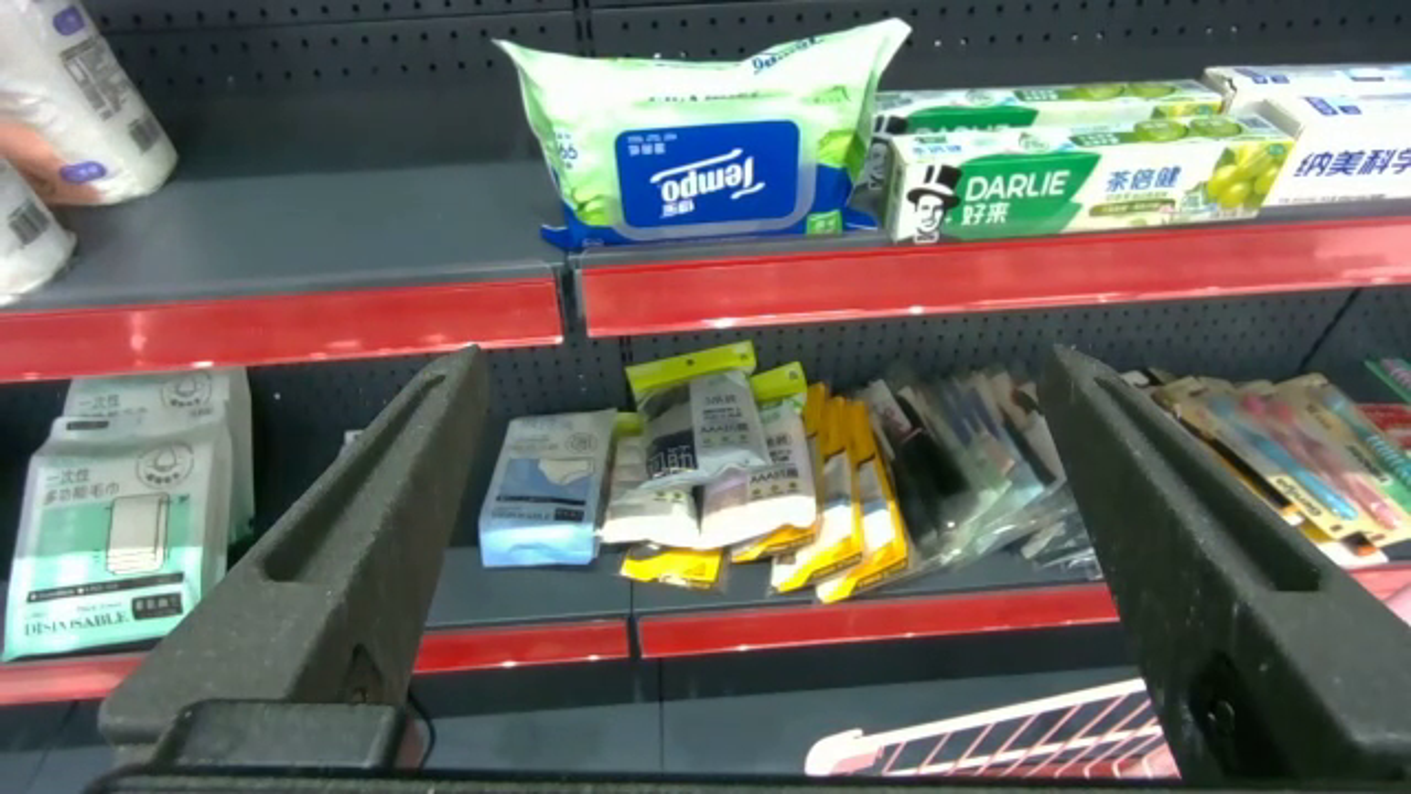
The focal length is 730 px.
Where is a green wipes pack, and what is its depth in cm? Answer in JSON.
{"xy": [697, 151], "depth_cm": 36.5}
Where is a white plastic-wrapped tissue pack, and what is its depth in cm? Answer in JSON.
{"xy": [84, 144], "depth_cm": 46.7}
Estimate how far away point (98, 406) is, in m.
0.784
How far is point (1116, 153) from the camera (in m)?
0.390
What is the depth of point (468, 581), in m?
0.751
